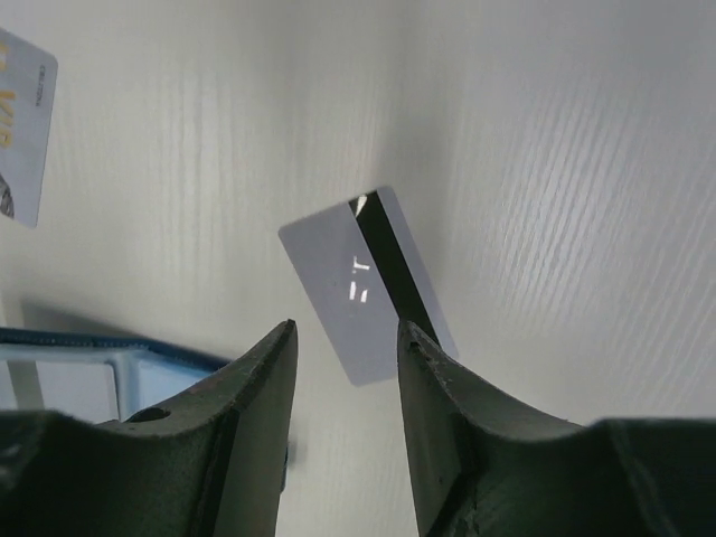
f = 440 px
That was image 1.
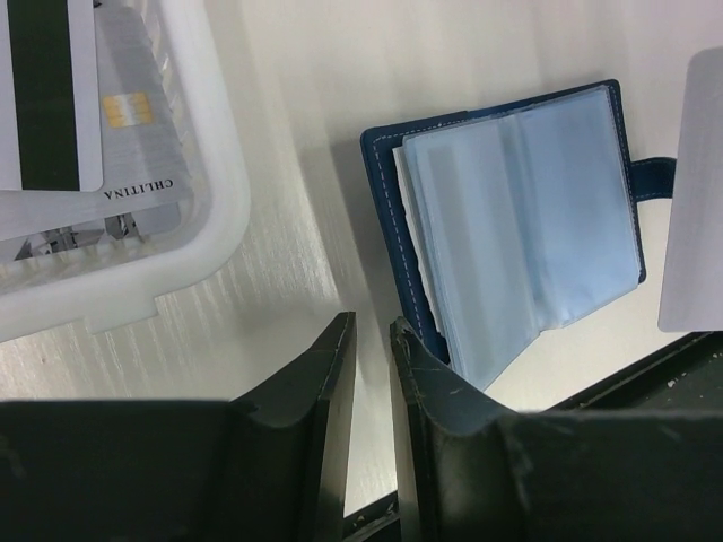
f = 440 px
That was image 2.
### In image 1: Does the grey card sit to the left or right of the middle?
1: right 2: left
2

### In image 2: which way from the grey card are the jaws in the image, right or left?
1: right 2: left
2

